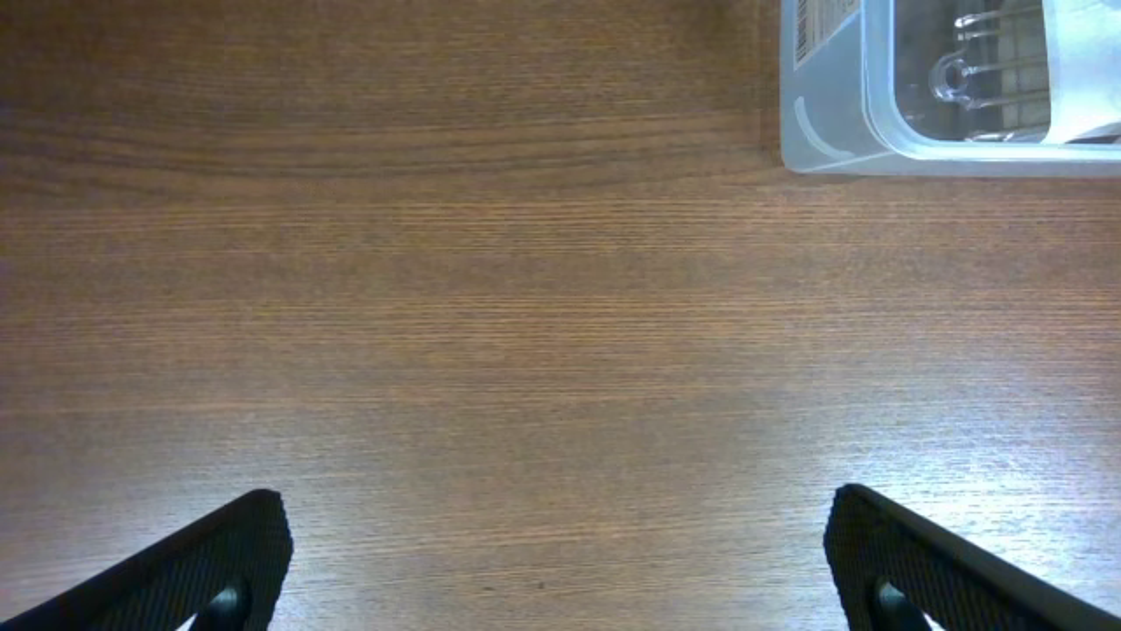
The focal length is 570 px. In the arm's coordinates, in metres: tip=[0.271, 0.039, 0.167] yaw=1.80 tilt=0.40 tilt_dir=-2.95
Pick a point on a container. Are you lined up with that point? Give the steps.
Container: at (939, 86)
Where the gripper would land: (552, 367)
Error right in the picture ≈ 0.185 m
Error up in the picture ≈ 0.137 m
Picture right, in the arm's axes = (cos(yaw), sin(yaw)) = (cos(1.80), sin(1.80)) = (-0.227, 0.974)
Picture up, in the arm's axes = (-sin(yaw), cos(yaw)) = (-0.974, -0.227)
Move = error right * picture right + error up * picture up = 0.185 * (-0.227, 0.974) + 0.137 * (-0.974, -0.227) = (-0.175, 0.149) m
Target = tip + move = (0.271, 0.039) + (-0.175, 0.149) = (0.096, 0.188) m
Length of the move = sqrt((-0.175)^2 + 0.149^2) = 0.230 m
Lined up (within 0.02 m)? 0.230 >= 0.02, so no
